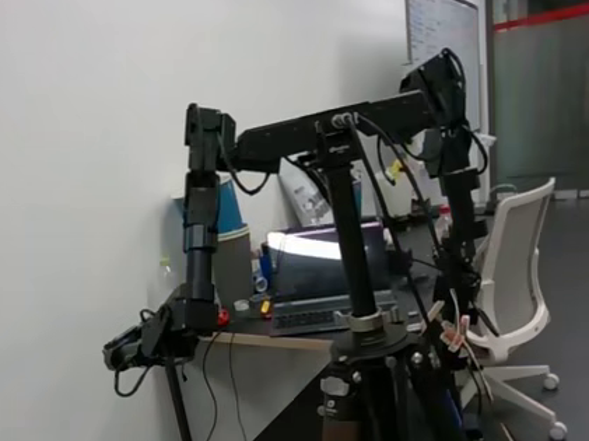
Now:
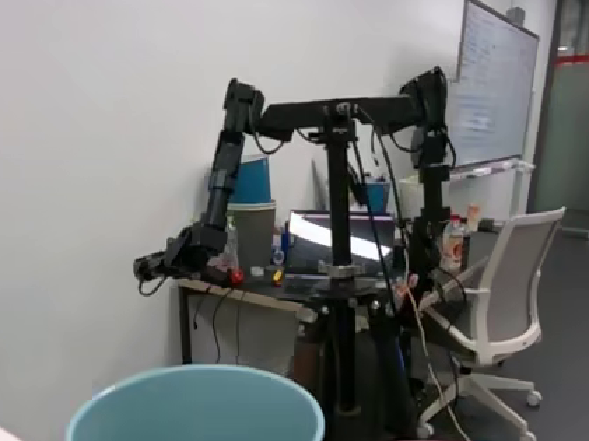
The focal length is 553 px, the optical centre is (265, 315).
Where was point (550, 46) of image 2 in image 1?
[485, 16]
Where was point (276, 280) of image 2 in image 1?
[264, 313]
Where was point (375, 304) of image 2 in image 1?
[416, 356]
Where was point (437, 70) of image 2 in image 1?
[445, 55]
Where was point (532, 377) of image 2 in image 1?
[545, 359]
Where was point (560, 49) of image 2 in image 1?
[494, 17]
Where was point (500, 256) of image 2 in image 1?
[498, 243]
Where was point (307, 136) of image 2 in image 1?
[296, 161]
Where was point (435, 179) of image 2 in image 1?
[463, 189]
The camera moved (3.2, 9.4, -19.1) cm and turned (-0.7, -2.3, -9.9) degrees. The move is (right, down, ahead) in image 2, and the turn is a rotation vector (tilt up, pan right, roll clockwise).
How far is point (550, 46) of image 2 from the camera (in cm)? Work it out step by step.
Match in image 1: (485, 16)
Lens distortion: small
Without the rotation = (485, 16) rotated by (0.7, 2.3, 9.9) degrees = (563, 47)
Disparity in x = 563 - 550 = 13 px
Pixels from centre = 563 - 265 = 298 px
Depth = (focal length * move right - pixels from centre * move ahead) / disparity = (553 * 3.2 - 298 * (-19.1)) / 13 = (1769.6 - (-5691.8)) / 13 = 7461.4 / 13 = 574.0 cm
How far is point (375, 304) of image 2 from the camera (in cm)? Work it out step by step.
Match in image 1: (416, 356)
Lens distortion: small
Without the rotation = (416, 356) rotated by (0.7, 2.3, 9.9) degrees = (431, 377)
Disparity in y = 377 - 304 = 73 px
Pixels from centre = 377 - 315 = 62 px
Depth = (focal length * move down - pixels from centre * move ahead) / disparity = (553 * 9.4 - 62 * (-19.1)) / 73 = (5198.2 - (-1184.2)) / 73 = 6382.4 / 73 = 87.4 cm
